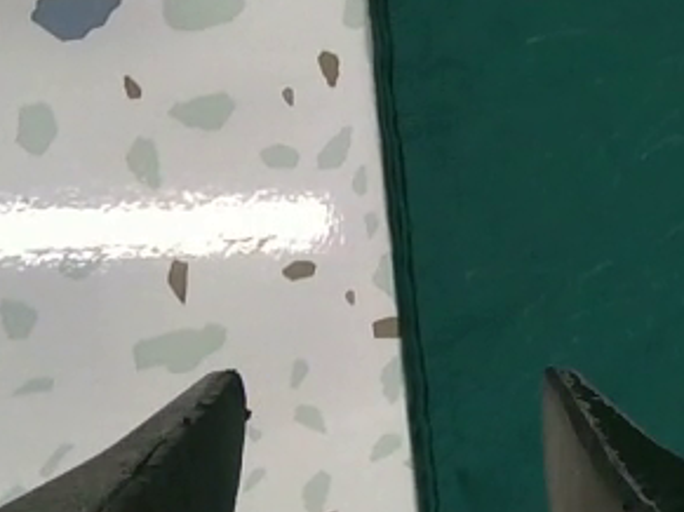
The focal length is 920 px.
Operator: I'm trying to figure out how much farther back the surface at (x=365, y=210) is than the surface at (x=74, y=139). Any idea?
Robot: roughly 48 millimeters
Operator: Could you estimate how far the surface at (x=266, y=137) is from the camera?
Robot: roughly 250 millimeters
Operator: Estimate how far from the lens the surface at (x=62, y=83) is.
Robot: roughly 221 millimeters
